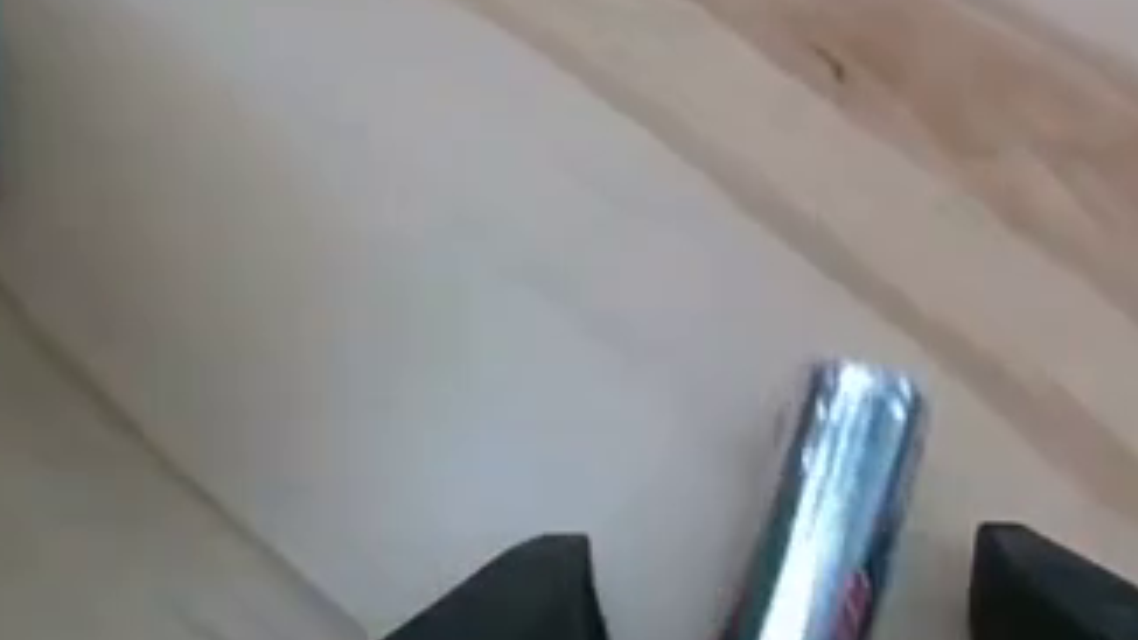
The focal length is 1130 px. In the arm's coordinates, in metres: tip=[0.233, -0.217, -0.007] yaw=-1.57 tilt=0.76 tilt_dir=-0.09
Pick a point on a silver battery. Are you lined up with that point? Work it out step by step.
Silver battery: pixel (793, 638)
Spot straight below the gripper: (775, 576)
Offset right in the picture: about 0.000 m
Offset up in the picture: about -0.007 m
Picture right, in the arm's axes = (cos(yaw), sin(yaw)) = (cos(-1.57), sin(-1.57)) = (0.001, -1.000)
Picture up, in the arm's axes = (-sin(yaw), cos(yaw)) = (1.000, 0.001)
Move = offset right * picture right + offset up * picture up = 0.000 * (0.001, -1.000) + (-0.007) * (1.000, 0.001) = (-0.007, 0.000) m
Target = tip + move = (0.233, -0.217) + (-0.007, 0.000) = (0.226, -0.217) m
Distance to move = sqrt((-0.007)^2 + 0.000^2) = 0.007 m
Lined up (within 0.02 m)? 0.007 < 0.02, so yes
